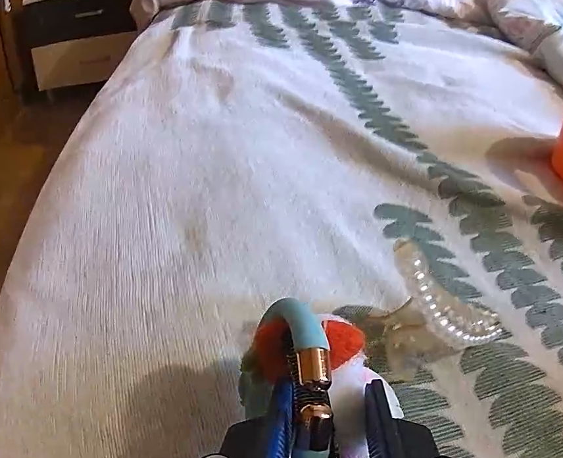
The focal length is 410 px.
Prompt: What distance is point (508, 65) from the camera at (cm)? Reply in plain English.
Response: Along the camera's viewing axis, point (508, 65) is 57.4 cm out.

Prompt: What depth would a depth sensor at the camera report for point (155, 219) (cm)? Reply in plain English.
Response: Seen from the camera, point (155, 219) lies at a depth of 24.0 cm.

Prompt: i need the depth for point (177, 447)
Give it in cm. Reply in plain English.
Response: From the lens, point (177, 447) is about 14.1 cm away.

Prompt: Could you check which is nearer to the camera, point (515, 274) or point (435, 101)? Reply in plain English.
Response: Of point (515, 274) and point (435, 101), the camera is closer to point (515, 274).

